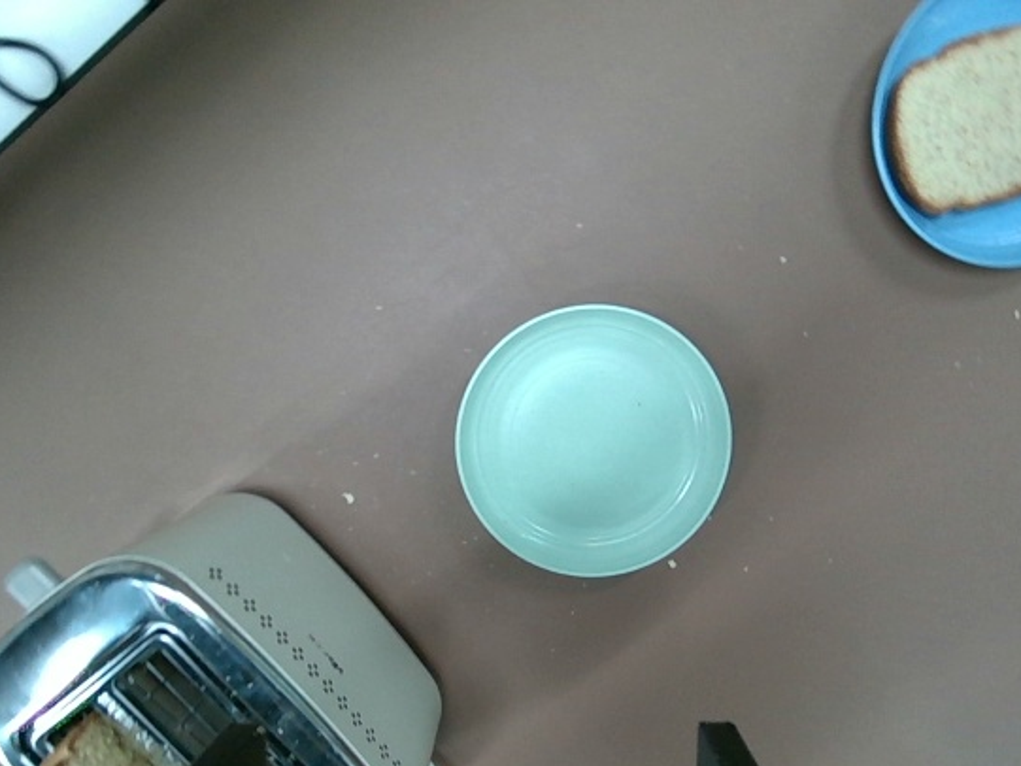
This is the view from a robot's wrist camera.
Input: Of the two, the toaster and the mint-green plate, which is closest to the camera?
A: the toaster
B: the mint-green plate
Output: A
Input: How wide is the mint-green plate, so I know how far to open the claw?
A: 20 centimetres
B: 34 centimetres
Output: A
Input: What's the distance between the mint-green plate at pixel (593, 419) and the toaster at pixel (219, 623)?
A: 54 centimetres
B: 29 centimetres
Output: B
